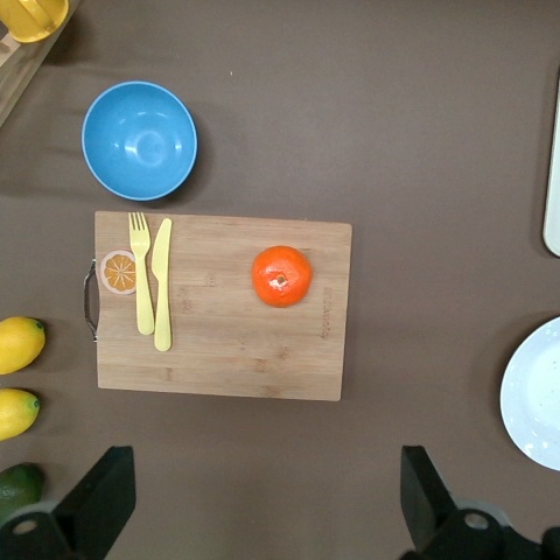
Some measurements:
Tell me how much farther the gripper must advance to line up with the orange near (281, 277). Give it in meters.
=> 0.374 m.
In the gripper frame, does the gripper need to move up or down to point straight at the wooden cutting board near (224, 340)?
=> Down.
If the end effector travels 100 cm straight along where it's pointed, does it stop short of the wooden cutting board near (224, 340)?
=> No.
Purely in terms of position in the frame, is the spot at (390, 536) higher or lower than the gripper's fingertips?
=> Lower.
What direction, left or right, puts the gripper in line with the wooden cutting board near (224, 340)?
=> Left.
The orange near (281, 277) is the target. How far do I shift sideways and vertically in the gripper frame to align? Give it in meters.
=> Left: 0.009 m, up: 0.039 m.
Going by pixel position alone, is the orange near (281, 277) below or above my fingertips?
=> Above.
